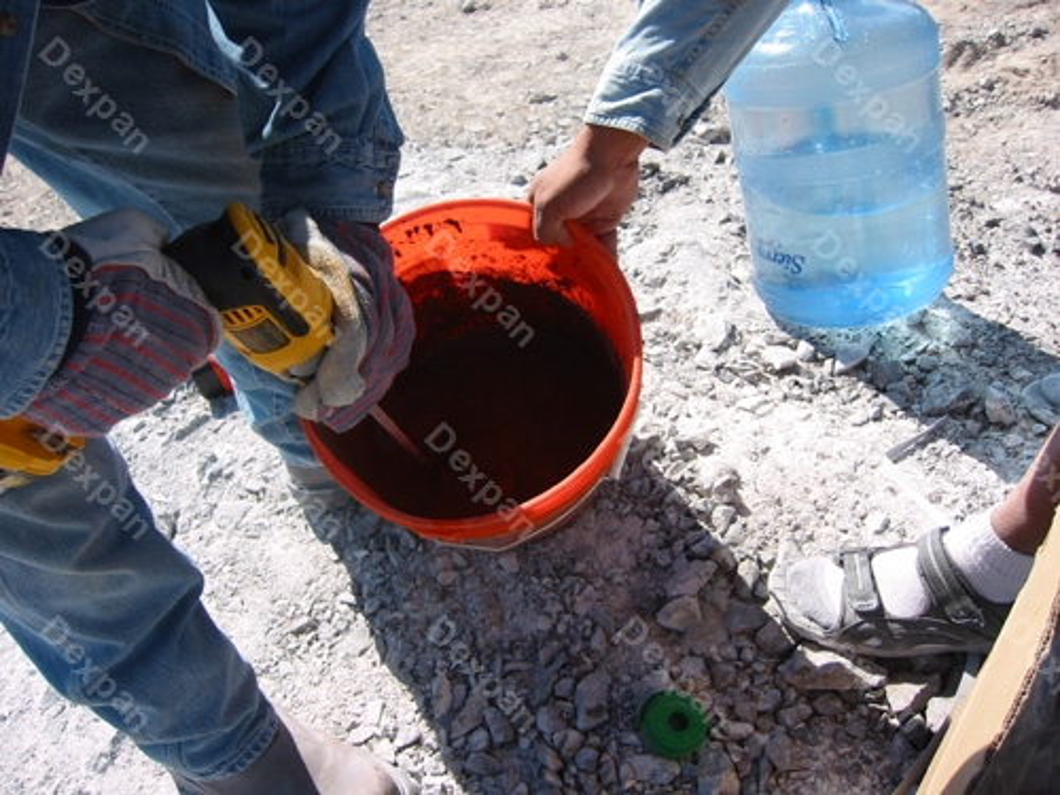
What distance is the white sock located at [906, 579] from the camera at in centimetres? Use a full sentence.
The camera's distance to the white sock located at [906, 579] comes out to 113.2 cm.
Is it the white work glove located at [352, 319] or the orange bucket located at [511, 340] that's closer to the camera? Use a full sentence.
Depth-wise, of the white work glove located at [352, 319] and the orange bucket located at [511, 340], the nearer is the white work glove.
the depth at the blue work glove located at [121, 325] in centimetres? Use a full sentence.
From the lens, the blue work glove located at [121, 325] is about 85.7 cm away.
